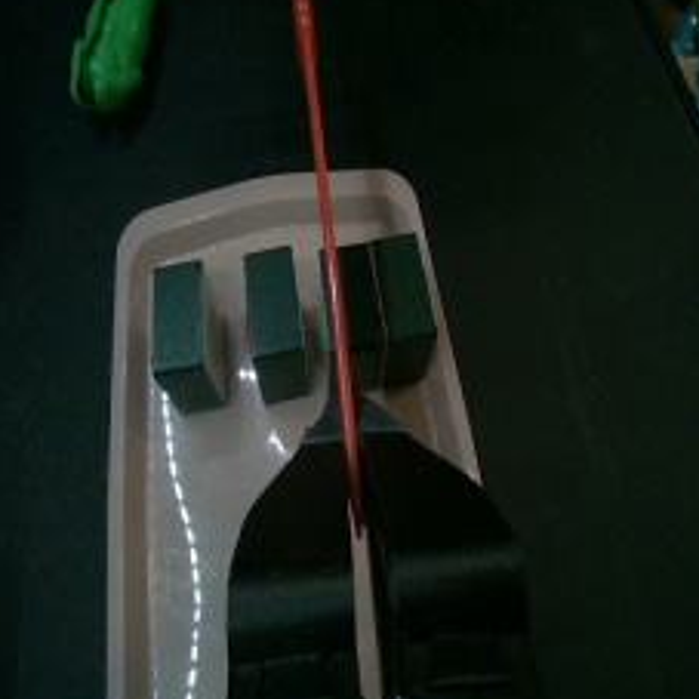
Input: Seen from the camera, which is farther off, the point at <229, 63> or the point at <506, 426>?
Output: the point at <229, 63>
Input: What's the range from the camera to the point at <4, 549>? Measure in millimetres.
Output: 207 mm
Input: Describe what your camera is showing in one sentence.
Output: A black gripper is over a pale tray holding several dark green blocks, with a long thin red object running down through the middle of the view and a bright green object at the top left on a dark surface.
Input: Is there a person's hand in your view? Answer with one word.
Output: No
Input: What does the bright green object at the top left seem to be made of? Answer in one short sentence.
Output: It seems to be made of plastic.
